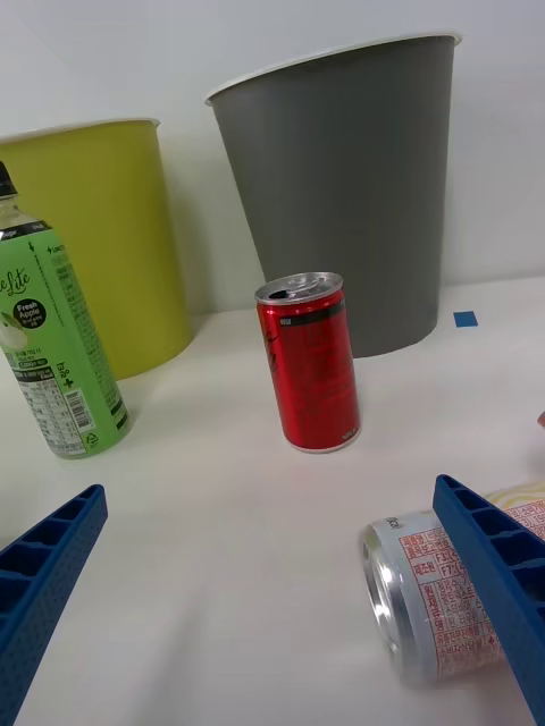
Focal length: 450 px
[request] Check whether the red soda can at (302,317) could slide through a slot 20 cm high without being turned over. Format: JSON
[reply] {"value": true}
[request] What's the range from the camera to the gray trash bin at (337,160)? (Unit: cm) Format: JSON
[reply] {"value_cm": 32.1}
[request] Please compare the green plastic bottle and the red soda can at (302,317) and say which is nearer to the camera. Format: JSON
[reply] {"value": "red soda can"}
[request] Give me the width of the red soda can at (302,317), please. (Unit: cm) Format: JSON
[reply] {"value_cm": 4.9}
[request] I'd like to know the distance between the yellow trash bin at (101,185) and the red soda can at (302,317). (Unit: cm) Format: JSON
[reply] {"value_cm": 24.1}
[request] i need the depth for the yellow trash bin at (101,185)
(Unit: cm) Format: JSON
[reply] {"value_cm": 37.5}
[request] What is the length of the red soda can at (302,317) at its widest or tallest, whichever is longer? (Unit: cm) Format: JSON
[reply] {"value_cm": 11.2}
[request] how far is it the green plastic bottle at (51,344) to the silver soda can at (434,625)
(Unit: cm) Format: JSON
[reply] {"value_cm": 26.6}
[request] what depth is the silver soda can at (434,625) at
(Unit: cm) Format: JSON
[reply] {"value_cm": 13.9}
